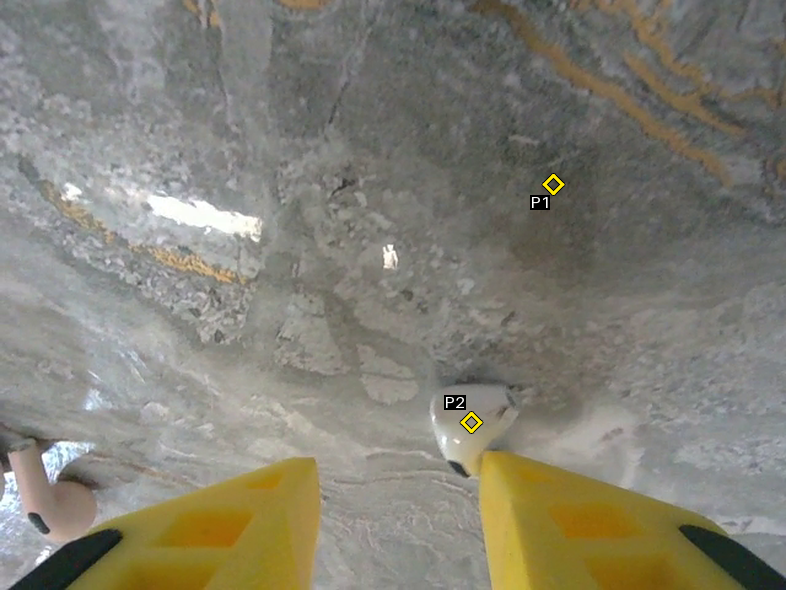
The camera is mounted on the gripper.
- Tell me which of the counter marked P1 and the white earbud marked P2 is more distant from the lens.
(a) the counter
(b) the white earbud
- b
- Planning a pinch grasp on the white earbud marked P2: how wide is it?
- 15 mm
